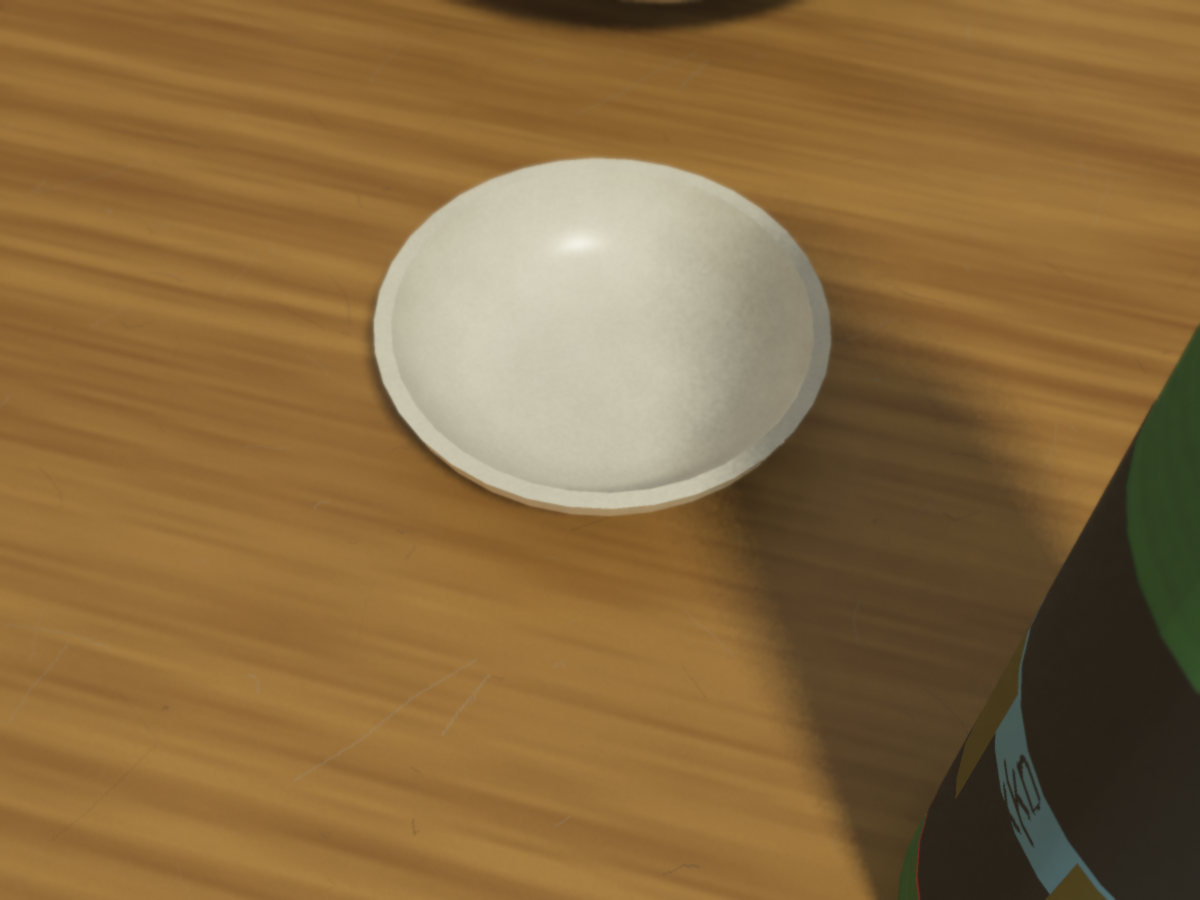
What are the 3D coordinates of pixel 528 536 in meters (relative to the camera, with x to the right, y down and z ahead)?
(-0.012, 0.015, 0.240)

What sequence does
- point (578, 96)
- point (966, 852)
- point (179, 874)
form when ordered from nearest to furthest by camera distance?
point (966, 852) → point (179, 874) → point (578, 96)

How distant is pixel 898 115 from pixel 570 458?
11.8cm

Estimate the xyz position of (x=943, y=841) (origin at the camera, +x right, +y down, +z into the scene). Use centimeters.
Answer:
(4.4, 5.0, 17.7)

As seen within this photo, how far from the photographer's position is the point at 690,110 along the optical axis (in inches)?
11.95

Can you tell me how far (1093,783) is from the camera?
0.425 feet

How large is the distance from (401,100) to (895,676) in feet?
0.542

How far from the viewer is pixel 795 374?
0.243 meters

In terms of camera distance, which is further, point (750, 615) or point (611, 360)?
point (611, 360)

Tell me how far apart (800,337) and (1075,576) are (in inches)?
4.69

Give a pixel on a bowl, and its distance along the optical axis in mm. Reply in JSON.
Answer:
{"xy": [602, 336], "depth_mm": 261}

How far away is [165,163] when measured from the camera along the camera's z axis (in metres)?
0.292

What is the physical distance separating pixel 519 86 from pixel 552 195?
0.173 feet

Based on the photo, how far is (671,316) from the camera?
26.4 centimetres

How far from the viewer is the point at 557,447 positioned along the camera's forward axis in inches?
9.69

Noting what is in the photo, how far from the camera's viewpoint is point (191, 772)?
0.215 meters

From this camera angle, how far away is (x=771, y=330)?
0.835 feet
